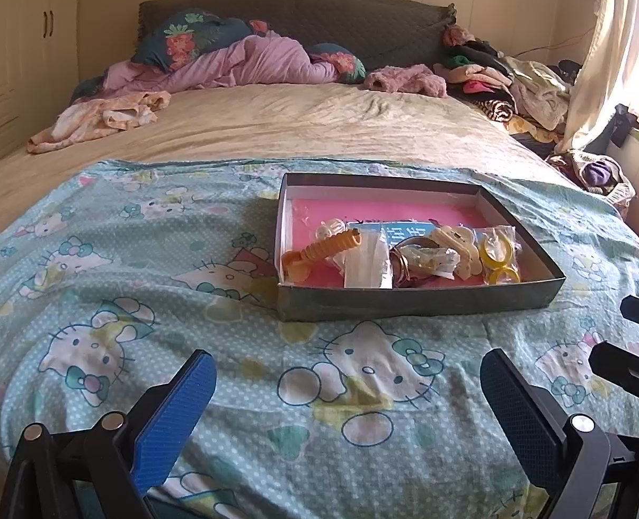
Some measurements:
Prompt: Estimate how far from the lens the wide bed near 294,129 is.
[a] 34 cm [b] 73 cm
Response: b

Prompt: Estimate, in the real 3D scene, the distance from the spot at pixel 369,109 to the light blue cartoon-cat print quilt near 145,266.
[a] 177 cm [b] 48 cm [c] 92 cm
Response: c

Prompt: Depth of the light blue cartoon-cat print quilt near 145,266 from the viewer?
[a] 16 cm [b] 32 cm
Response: b

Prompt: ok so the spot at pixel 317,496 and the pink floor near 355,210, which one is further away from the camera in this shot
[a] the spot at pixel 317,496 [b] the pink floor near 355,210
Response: b

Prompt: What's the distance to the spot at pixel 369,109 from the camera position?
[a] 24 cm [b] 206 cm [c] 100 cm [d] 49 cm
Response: c

